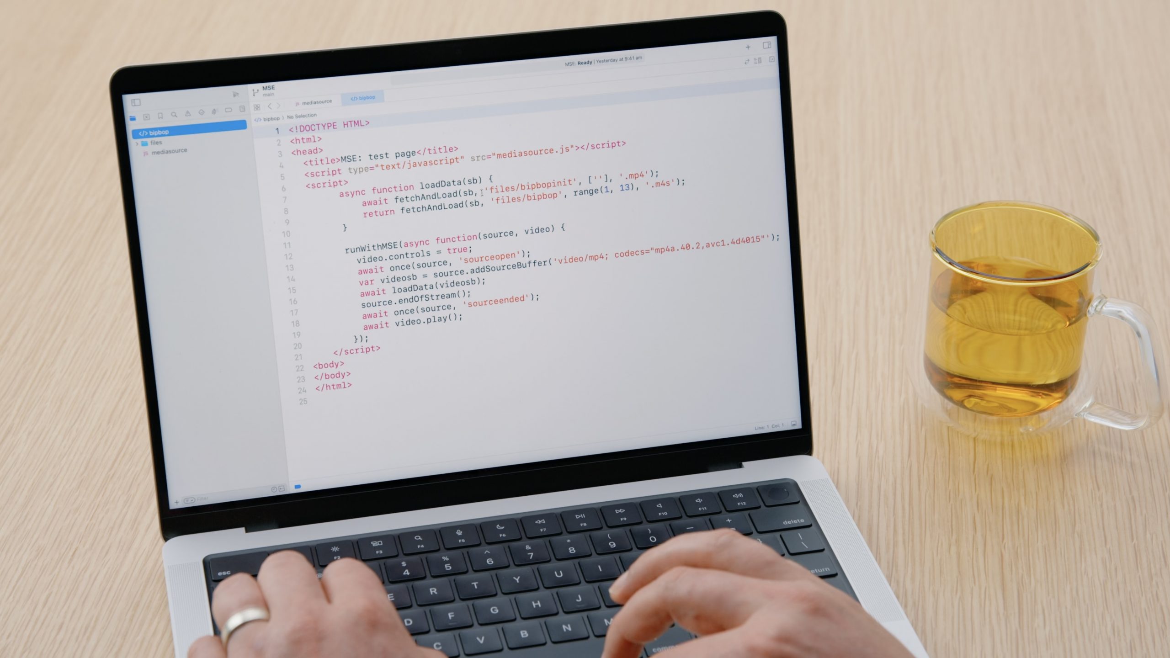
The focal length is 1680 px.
Operator: Please tell me the depth of the glass mug as seen from the camera. Round it.
Robot: 78 cm
Operator: Say the depth of the laptop keyboard. Round it.
Robot: 74 cm
Operator: Report the depth value at the function key row. Round it.
Robot: 76 cm
Operator: The screen bezel near (502, 474) to the spot at pixel (590, 384), how far? Round it.
Robot: 6 cm
Operator: Which sits further from the lens, the spot at pixel (25, 269) or the silver laptop near (480, 322)?
Robot: The spot at pixel (25, 269)
